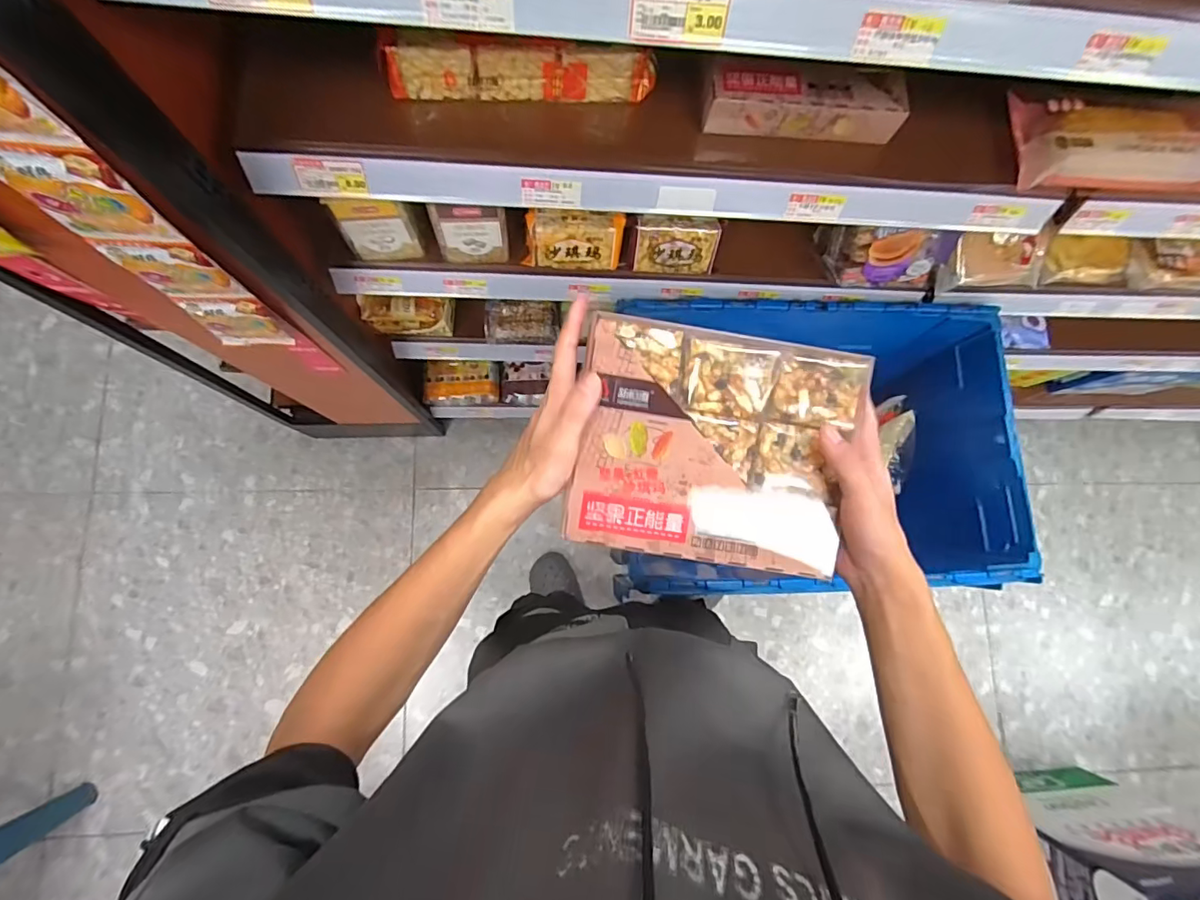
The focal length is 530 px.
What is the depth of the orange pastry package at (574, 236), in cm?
73.2
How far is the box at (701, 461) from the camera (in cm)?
39.7
